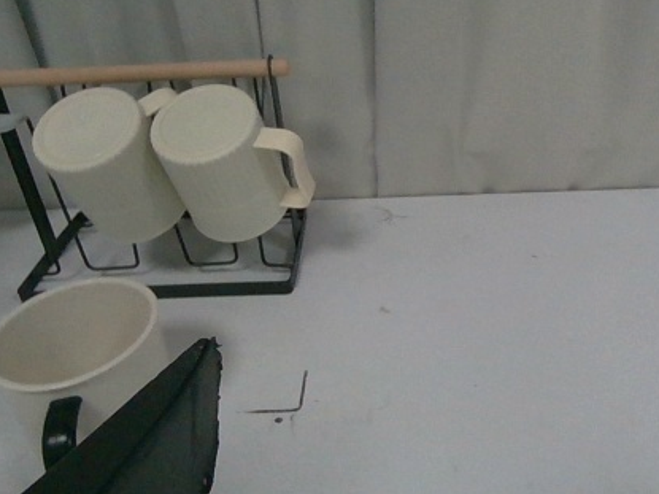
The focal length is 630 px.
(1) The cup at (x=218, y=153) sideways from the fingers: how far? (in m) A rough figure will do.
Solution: The lateral shift required before the jaws line up with the cup at (x=218, y=153) is 0.13 meters left.
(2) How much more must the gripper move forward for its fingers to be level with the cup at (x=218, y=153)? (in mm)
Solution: The gripper's remaining advance to be level with the cup at (x=218, y=153) is 302 millimeters.
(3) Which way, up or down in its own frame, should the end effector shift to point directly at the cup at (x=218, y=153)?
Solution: In gripper coordinates, the vertical direction toward the cup at (x=218, y=153) is down.
